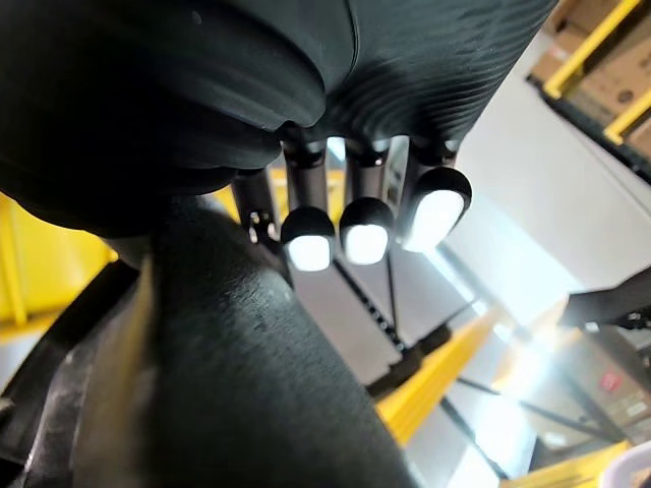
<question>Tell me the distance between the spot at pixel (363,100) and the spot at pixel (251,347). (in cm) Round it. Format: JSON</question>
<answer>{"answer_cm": 7}</answer>
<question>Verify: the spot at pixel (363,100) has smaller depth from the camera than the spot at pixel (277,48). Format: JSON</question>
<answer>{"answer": false}</answer>
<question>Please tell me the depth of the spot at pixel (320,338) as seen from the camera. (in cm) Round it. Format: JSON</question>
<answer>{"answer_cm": 6}</answer>
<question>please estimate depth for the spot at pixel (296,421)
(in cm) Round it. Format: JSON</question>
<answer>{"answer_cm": 4}</answer>
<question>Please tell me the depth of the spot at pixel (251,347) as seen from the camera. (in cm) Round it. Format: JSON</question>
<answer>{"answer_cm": 5}</answer>
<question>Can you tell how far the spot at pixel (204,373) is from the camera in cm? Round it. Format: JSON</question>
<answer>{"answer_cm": 4}</answer>
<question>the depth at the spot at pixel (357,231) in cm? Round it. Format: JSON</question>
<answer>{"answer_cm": 12}</answer>
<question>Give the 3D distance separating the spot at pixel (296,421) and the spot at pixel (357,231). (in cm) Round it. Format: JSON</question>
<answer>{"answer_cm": 8}</answer>
